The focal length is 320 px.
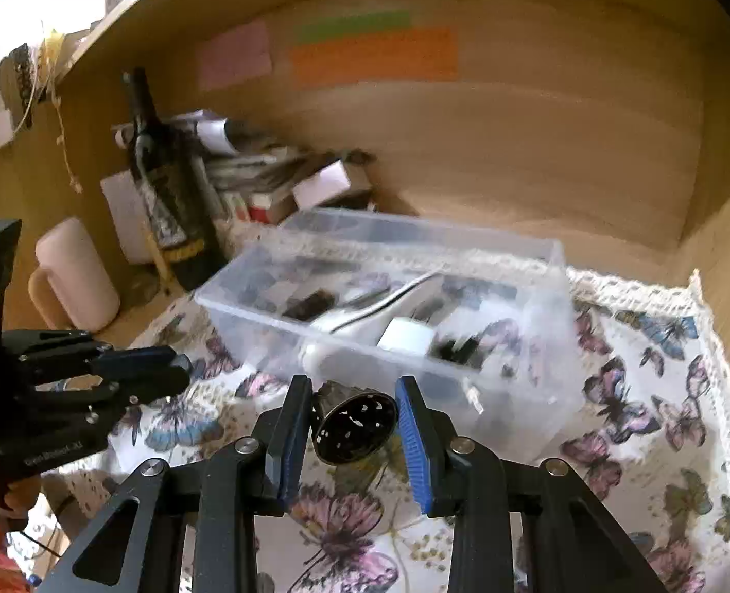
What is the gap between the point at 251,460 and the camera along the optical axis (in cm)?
6.9

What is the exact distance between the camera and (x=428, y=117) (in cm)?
32.0

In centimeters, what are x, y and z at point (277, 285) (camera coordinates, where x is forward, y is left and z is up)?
(32.7, 9.2, 1.2)

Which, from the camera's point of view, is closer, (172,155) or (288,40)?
(172,155)

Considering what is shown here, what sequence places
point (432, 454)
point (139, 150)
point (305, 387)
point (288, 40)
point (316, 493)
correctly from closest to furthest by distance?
point (432, 454)
point (305, 387)
point (316, 493)
point (139, 150)
point (288, 40)

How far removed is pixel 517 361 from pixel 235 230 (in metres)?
0.339

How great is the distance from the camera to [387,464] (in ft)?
0.583

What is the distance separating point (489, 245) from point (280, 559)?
0.293 metres

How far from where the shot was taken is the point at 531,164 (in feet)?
1.002

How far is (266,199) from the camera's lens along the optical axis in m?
0.340

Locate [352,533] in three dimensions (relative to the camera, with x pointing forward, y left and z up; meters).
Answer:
(0.143, 0.005, -0.134)

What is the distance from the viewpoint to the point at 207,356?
0.260 meters

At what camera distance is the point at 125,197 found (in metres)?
0.343

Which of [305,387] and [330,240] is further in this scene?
[330,240]

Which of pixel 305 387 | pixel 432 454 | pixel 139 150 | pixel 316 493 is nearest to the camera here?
pixel 432 454

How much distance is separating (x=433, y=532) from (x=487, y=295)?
0.222m

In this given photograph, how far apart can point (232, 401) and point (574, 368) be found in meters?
0.233

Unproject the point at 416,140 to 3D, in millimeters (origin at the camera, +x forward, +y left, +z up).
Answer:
(342, -63, 186)

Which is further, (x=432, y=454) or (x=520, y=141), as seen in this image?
(x=520, y=141)

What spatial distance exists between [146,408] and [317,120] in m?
0.382

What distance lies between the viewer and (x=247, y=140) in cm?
36.2

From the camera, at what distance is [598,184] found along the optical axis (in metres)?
0.278
